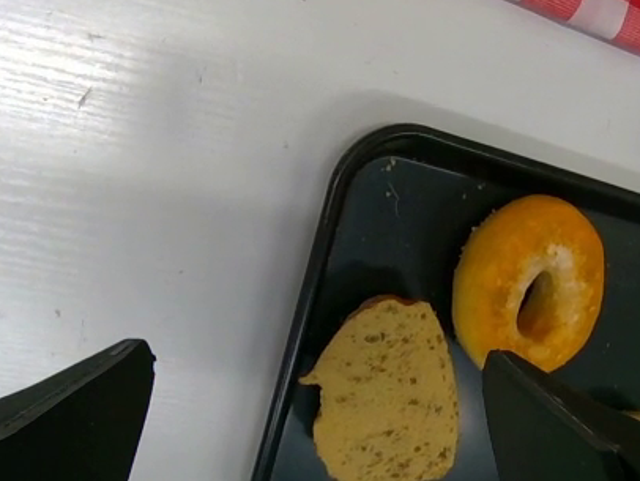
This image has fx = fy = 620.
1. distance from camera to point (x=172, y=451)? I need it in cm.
31.8 cm.
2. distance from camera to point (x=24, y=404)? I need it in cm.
10.1 cm.
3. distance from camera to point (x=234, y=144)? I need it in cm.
29.4 cm.
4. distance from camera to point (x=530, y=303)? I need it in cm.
33.7 cm.
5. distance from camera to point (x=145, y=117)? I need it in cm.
28.2 cm.
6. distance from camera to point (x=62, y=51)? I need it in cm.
26.8 cm.
